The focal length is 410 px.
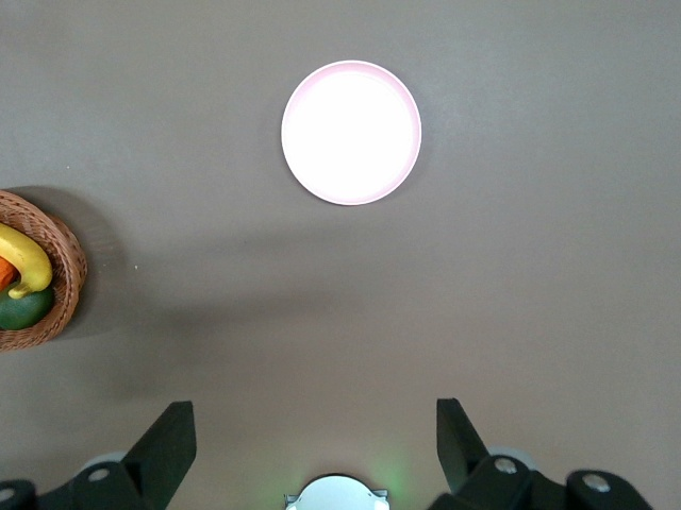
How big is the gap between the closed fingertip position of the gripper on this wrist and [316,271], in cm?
48.4

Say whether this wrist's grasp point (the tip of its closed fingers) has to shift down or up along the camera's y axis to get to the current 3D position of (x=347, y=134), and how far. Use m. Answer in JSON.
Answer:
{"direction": "up", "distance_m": 0.235}

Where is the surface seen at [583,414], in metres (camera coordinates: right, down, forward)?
(0.409, 0.269, 0.693)

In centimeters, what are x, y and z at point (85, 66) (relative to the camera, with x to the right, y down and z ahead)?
(-36.9, -27.3, 58.4)

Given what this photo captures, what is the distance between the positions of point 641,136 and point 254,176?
56.4 cm

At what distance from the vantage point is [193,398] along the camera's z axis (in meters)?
0.703

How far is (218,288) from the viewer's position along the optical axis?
2.153 ft

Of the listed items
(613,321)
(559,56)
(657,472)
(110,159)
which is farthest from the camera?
(657,472)

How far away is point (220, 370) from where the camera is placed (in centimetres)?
69.0

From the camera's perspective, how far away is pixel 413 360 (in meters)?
0.677

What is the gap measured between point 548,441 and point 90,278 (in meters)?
0.814

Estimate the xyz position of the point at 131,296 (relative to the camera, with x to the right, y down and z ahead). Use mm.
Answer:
(-343, 65, 663)

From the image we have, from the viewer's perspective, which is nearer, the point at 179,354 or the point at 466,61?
the point at 466,61

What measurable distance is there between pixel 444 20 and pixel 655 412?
71.7 centimetres

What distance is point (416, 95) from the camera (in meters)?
0.582

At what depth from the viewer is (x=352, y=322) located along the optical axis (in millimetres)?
664

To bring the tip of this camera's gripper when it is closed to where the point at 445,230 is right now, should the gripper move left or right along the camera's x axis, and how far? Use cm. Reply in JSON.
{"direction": "right", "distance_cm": 16.6}

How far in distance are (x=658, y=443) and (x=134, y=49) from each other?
1046mm

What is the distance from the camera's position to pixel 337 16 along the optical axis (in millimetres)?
561

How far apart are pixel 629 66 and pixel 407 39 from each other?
31.1 centimetres

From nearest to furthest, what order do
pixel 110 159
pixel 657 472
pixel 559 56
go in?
pixel 559 56
pixel 110 159
pixel 657 472

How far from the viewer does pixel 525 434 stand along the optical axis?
704mm

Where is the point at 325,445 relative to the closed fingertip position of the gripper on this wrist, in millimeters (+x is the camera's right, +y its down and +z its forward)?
(-21, 272, 554)

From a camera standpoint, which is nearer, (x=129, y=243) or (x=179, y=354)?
(x=129, y=243)

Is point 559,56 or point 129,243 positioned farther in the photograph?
point 129,243

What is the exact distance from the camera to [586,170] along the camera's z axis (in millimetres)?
600

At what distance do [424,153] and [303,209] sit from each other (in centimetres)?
19.6
